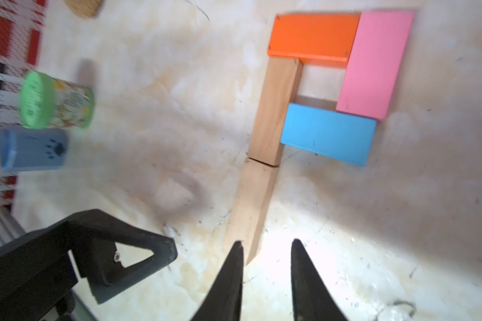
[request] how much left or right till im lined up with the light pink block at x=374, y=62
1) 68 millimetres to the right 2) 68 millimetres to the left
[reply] 1)
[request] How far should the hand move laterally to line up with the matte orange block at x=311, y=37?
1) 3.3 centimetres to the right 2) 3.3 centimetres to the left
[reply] 1)
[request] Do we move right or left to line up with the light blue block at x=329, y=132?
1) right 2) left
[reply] 1)
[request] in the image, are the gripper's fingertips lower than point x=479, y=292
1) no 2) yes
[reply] 1)
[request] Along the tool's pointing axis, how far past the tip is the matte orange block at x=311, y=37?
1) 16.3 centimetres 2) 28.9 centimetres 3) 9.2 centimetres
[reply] 3)
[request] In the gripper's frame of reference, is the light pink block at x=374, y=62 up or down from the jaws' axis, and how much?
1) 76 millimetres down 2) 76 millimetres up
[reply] 2)
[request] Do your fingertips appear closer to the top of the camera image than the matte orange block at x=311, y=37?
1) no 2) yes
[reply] 1)
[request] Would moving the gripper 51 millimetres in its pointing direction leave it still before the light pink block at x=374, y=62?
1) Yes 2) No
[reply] 1)
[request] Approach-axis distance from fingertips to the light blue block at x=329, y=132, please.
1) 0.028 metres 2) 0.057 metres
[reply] 2)
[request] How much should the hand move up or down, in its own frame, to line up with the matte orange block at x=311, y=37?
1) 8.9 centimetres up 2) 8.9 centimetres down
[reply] 1)
